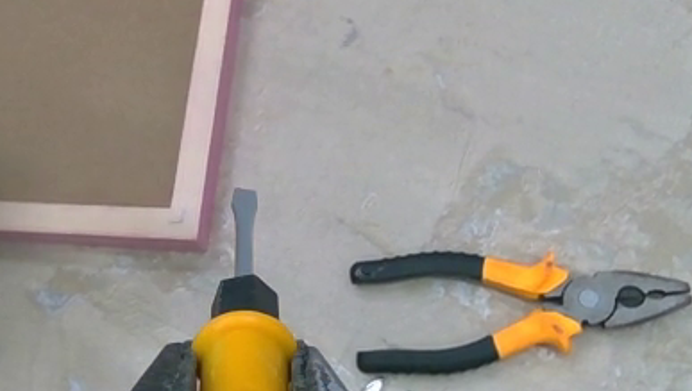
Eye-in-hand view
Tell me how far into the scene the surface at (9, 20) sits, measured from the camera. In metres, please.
0.431 metres

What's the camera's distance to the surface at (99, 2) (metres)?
0.431 metres

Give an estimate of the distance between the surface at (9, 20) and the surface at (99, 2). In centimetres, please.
5.4 centimetres

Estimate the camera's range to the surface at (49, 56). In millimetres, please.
419 millimetres

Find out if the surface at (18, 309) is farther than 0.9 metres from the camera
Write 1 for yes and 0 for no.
0

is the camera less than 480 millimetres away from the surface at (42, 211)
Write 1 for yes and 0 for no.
1

